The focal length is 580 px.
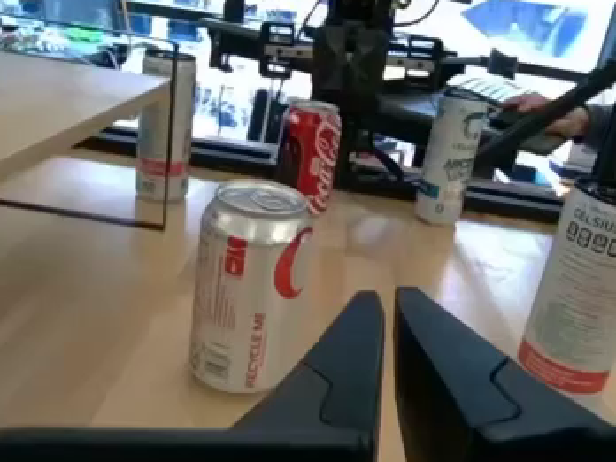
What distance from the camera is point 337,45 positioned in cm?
54.5

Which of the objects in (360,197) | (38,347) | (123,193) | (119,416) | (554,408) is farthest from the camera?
(360,197)

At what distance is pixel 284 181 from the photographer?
637 millimetres

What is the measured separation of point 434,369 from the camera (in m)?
0.072

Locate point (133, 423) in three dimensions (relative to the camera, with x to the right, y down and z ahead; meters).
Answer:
(-0.098, 0.109, 0.330)

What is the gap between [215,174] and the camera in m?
0.742

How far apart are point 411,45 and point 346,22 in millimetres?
71

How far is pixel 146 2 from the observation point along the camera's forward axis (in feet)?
10.438

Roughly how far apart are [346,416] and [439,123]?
624 mm

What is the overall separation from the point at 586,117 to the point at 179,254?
22.14 inches

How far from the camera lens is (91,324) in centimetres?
40.8

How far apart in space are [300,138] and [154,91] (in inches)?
7.41

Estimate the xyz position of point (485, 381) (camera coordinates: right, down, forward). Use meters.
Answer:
(0.022, 0.018, 0.069)

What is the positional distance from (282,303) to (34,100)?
8.27 inches

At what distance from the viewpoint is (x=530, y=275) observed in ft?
1.951

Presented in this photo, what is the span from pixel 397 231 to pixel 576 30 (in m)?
3.229

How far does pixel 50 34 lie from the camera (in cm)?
213.1

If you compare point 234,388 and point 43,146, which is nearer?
point 43,146

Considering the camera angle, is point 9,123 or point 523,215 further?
point 523,215

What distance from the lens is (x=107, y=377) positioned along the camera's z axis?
1.184 feet

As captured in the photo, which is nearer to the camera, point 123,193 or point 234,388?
point 234,388

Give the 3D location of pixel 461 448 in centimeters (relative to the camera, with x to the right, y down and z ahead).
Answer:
(1.7, 2.4, 6.2)

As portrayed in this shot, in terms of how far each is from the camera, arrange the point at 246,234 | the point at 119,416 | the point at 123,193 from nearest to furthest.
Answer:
the point at 246,234, the point at 119,416, the point at 123,193
